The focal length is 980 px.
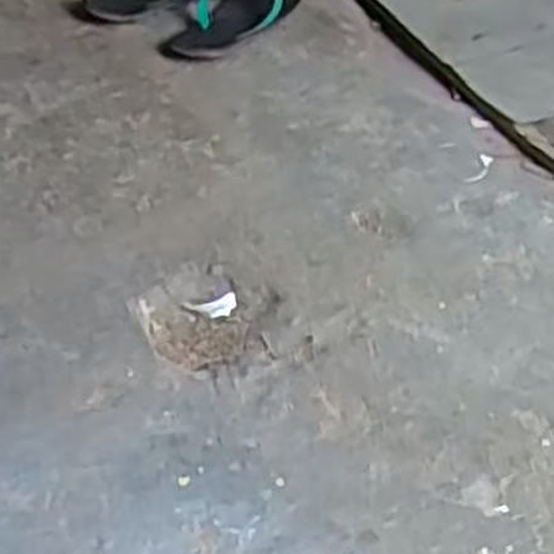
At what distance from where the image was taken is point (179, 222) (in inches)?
44.53

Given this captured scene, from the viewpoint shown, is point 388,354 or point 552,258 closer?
point 388,354

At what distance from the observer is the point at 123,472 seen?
883mm

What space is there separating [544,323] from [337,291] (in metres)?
0.23

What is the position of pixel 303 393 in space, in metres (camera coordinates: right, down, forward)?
(0.026, 0.114, 0.962)

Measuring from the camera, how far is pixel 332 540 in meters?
0.83

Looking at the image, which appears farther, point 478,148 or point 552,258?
point 478,148

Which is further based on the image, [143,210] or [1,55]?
[1,55]

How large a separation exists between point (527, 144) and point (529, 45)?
0.846 feet

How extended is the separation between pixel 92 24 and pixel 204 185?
0.40 metres

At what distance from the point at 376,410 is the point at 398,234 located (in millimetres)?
274

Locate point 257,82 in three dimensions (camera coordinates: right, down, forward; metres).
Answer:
(-0.026, -0.267, 1.371)

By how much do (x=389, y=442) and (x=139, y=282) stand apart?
332 mm

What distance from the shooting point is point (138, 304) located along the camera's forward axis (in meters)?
1.04

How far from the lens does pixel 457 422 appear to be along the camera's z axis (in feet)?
3.06

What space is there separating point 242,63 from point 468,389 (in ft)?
2.12

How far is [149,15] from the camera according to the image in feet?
4.89

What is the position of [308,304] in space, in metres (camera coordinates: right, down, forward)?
(0.034, 0.030, 1.050)

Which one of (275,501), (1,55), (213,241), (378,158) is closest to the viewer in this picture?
(275,501)

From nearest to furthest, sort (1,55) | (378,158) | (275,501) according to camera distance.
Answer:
1. (275,501)
2. (378,158)
3. (1,55)

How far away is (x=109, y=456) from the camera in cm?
89.3

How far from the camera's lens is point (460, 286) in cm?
107.5

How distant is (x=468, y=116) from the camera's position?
133.4 cm
